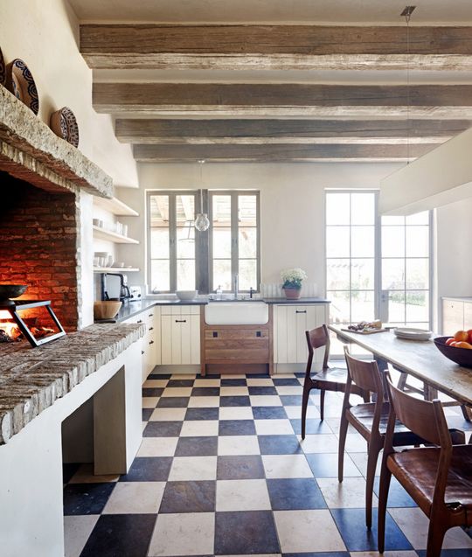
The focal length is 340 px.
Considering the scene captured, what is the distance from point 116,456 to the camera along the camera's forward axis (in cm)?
216

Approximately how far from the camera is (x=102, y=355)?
5.83 feet

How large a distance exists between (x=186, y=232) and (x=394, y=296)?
3.18 meters

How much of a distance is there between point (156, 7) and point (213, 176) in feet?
8.45

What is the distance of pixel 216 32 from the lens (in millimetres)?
2355

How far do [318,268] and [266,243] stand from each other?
84 centimetres

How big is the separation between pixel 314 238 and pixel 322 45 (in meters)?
2.72

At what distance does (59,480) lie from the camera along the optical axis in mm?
1379

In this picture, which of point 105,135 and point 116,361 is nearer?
point 116,361

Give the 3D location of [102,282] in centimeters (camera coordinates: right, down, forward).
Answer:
(-153, 5, 385)

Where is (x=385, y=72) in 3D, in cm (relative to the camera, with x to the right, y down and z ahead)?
(131, -181, 294)

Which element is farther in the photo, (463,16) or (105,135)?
(105,135)

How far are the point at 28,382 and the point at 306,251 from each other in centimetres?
404

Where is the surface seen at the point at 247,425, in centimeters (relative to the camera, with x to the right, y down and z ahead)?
(10, 125, 286)

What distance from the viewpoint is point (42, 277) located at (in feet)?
7.73

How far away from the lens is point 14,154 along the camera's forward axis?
1.58 metres

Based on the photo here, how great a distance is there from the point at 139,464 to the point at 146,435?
0.41m

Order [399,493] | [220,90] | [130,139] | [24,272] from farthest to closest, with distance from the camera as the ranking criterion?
[130,139] > [220,90] > [24,272] > [399,493]

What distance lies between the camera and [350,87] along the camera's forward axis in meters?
3.05

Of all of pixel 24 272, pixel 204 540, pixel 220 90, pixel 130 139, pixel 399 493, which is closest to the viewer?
pixel 204 540

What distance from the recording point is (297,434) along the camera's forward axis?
2.71 m

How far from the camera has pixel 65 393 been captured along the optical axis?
54.9 inches

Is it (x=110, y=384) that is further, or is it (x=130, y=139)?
(x=130, y=139)
